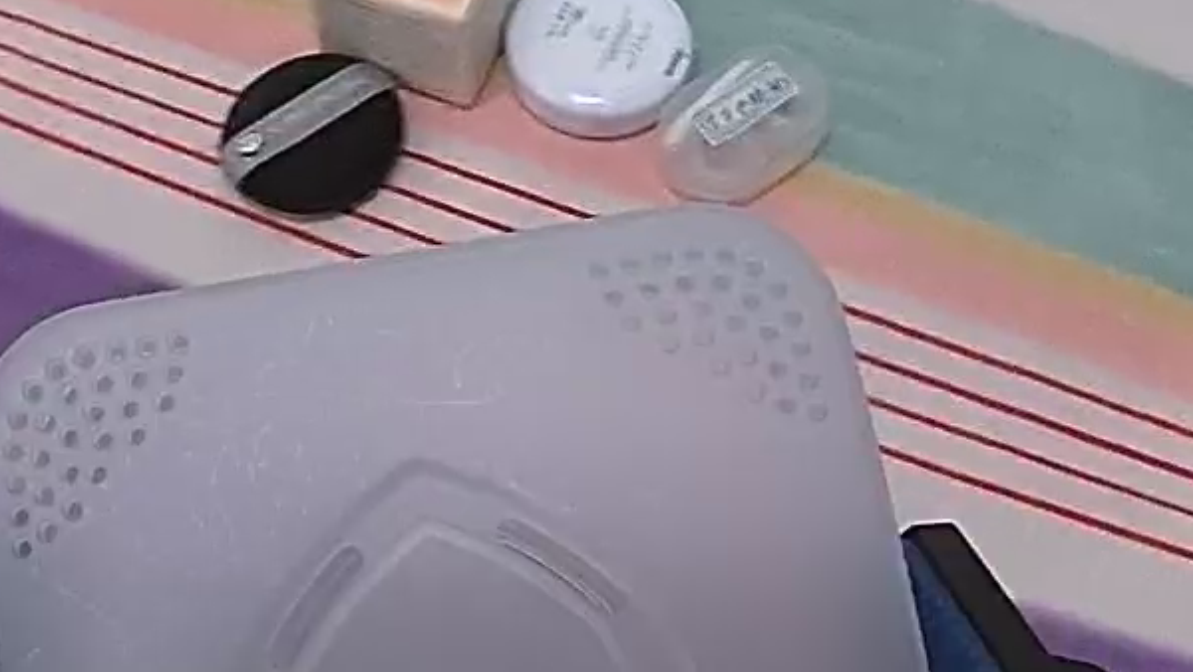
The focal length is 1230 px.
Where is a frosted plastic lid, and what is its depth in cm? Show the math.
Position in the image: (601, 42)
Edge pixels: (506, 51), (692, 51)
Apparent span = 692 − 506 = 186 px
Actual span ≈ 5.7 cm
Distance = focal length × actual span / apparent span = 1230 × 5.7 / 186 = 37.7 cm
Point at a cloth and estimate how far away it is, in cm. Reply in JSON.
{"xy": [1076, 195], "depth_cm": 35.1}
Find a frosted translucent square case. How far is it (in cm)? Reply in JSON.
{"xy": [458, 671], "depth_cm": 9.5}
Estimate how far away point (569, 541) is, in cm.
9.8
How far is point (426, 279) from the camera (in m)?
0.106
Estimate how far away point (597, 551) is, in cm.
9.8
